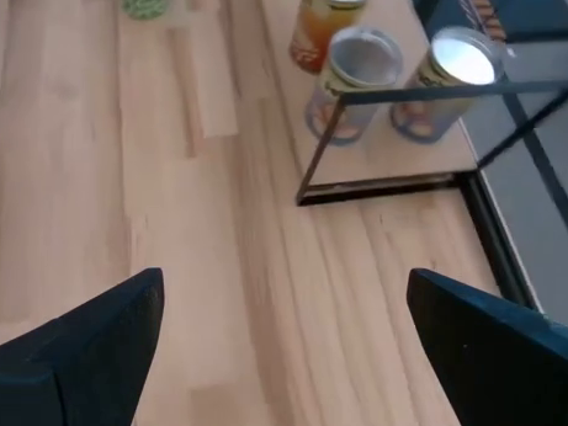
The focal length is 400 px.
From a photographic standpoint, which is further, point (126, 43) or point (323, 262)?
point (126, 43)

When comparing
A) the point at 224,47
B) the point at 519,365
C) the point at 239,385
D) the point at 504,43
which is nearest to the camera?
the point at 519,365

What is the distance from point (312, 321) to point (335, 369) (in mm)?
50

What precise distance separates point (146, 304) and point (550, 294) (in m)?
1.651

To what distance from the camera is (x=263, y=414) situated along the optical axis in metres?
0.362

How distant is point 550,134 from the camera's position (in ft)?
5.610

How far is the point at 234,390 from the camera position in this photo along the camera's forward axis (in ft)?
1.197

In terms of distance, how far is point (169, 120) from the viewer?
465 millimetres

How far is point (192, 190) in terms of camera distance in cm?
43.5

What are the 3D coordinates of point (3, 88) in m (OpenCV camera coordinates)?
(-0.332, -0.148, 0.444)

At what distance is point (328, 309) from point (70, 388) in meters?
0.366

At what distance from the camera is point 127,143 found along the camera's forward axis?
0.443m

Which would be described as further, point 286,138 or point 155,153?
point 286,138

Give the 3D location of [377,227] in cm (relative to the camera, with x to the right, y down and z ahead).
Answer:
(10.4, 1.6, 45.7)

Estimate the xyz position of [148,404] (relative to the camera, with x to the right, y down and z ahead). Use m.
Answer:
(-0.122, 0.172, 0.347)

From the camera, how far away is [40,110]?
1.447ft

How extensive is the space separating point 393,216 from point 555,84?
0.635 feet

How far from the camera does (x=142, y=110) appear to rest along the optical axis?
0.464 m

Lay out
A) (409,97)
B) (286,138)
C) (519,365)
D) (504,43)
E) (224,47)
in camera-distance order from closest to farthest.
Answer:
(519,365), (409,97), (286,138), (224,47), (504,43)

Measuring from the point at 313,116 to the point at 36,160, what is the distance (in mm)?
305

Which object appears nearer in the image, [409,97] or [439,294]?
[439,294]

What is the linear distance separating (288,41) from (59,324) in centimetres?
47.9

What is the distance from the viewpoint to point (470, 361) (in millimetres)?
85
